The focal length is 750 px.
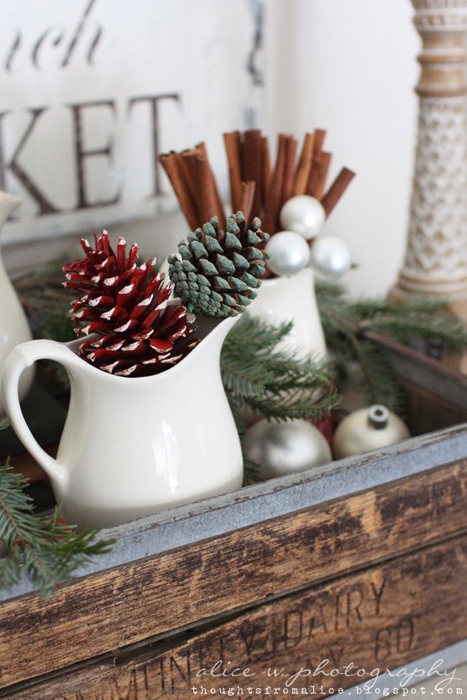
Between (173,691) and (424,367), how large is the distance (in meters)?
0.31

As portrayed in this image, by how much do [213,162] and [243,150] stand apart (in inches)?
9.4

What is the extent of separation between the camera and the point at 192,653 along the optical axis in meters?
0.41

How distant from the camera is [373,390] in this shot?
608mm

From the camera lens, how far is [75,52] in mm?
696

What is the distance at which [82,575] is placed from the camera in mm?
366

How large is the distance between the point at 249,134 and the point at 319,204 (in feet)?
0.24

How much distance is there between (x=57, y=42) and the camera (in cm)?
68

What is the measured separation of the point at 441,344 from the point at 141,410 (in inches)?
14.8

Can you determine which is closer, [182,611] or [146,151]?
[182,611]

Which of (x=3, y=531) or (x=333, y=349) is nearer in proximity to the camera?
(x=3, y=531)

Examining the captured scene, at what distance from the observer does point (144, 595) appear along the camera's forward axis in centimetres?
39

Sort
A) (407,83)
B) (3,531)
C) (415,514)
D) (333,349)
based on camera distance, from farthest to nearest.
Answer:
(407,83), (333,349), (415,514), (3,531)

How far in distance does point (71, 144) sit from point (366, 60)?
14.9 inches

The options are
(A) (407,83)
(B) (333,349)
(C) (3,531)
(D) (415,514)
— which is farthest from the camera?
(A) (407,83)

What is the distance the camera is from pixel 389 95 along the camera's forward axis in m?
0.90

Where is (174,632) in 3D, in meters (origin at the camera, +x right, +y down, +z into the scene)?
(-0.03, 0.15, 0.41)

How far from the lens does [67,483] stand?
40 centimetres

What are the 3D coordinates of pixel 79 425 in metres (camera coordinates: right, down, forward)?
(-0.08, 0.04, 0.40)

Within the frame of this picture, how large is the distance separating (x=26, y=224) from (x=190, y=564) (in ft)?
1.45

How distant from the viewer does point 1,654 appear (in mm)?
358

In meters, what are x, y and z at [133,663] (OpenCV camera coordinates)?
(-0.05, 0.17, 0.40)
